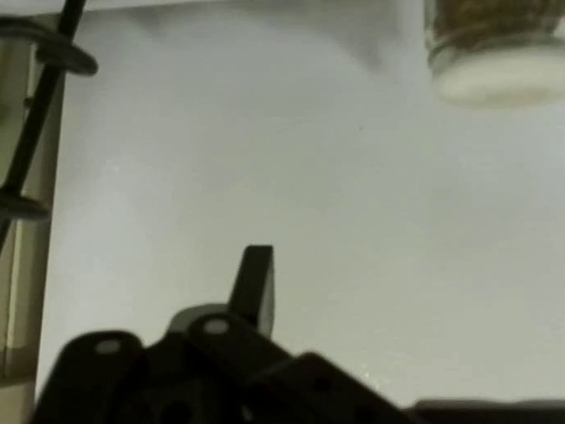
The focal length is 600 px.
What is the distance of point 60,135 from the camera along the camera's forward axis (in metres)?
0.339

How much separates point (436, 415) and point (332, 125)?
21.3 cm

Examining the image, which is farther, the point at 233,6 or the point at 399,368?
the point at 233,6

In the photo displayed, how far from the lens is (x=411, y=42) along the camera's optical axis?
0.920 feet

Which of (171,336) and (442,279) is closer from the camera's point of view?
(171,336)

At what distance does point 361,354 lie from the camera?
28.5 cm

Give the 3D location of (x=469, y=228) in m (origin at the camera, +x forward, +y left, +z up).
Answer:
(0.270, -0.085, -0.007)

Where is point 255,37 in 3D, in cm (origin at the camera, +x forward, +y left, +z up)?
(30.2, 1.3, 8.8)

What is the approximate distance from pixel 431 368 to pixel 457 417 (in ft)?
0.629

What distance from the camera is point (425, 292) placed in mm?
275

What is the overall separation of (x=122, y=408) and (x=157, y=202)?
9.10 inches

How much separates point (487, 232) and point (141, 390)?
0.650ft

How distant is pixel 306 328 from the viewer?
29.4cm

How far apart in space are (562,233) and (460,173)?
51mm

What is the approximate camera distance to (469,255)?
0.269 m

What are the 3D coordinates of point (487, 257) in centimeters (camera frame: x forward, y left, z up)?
(26.6, -9.3, -2.1)

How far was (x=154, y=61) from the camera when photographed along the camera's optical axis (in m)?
0.320

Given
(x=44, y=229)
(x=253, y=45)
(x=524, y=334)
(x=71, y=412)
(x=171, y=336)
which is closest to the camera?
(x=71, y=412)

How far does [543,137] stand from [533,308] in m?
0.076

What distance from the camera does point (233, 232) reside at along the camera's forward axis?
0.307 metres

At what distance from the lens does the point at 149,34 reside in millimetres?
320

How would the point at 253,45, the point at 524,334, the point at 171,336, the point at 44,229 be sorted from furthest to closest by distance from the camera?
the point at 44,229 → the point at 253,45 → the point at 524,334 → the point at 171,336

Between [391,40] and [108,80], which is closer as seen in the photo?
[391,40]
